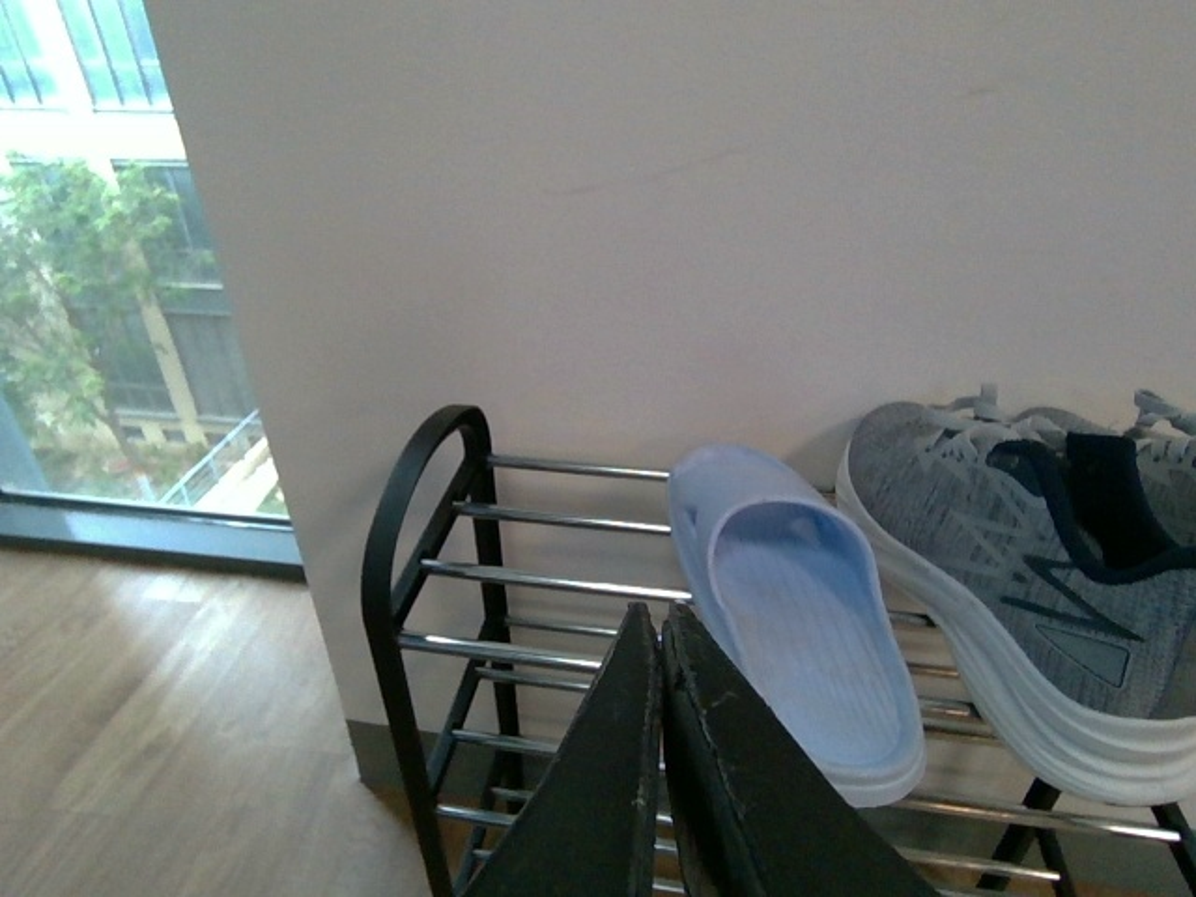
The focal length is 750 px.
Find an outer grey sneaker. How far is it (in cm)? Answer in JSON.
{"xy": [1028, 542], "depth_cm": 32.5}
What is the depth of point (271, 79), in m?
0.447
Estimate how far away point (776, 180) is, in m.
0.440
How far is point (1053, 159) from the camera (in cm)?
41.6
